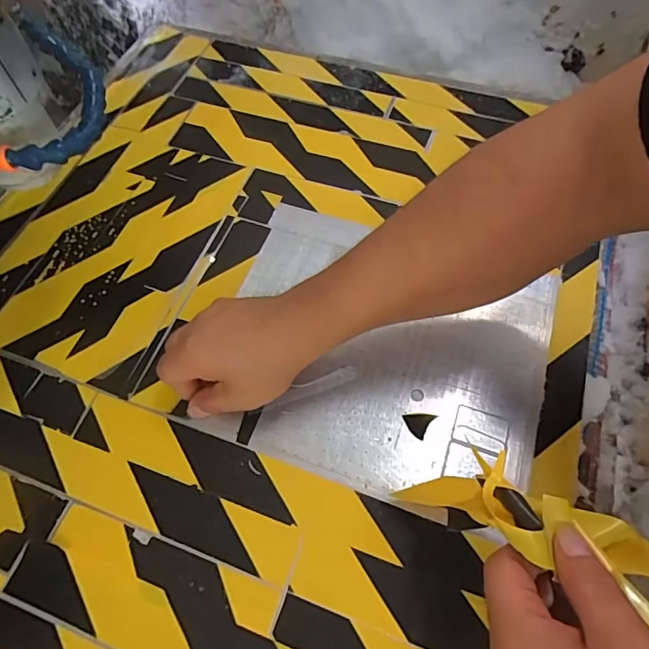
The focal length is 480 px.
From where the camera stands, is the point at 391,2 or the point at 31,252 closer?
the point at 31,252

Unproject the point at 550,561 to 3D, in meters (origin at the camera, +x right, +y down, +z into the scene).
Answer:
(0.110, 0.115, 0.244)

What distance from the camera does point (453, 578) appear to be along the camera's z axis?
1.114ft

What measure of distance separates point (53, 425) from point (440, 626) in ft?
1.06

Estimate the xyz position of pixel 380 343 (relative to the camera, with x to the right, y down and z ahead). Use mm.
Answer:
(48, 15, 417)

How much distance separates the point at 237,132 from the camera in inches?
21.26

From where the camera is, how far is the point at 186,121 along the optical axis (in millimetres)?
554

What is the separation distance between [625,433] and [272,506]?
45.2 centimetres

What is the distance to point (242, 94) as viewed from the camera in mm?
568

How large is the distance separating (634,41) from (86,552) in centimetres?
86.7

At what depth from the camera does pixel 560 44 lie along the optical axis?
0.68 meters

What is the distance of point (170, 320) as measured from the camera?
43.7 centimetres

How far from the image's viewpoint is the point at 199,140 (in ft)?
1.76

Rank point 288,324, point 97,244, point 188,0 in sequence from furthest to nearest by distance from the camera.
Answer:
point 188,0 > point 97,244 > point 288,324

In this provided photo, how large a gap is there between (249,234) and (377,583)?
0.32 metres

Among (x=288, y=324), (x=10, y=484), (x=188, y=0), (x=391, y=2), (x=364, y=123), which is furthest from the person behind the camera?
(x=188, y=0)

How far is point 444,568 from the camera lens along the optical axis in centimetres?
34.2

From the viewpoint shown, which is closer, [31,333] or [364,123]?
[31,333]

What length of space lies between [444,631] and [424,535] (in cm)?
5.6

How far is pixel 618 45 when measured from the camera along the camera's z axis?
0.66 m

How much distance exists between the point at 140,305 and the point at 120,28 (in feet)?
1.67

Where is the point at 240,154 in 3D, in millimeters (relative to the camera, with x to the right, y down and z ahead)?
(-93, -188, 524)

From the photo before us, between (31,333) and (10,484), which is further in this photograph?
(31,333)
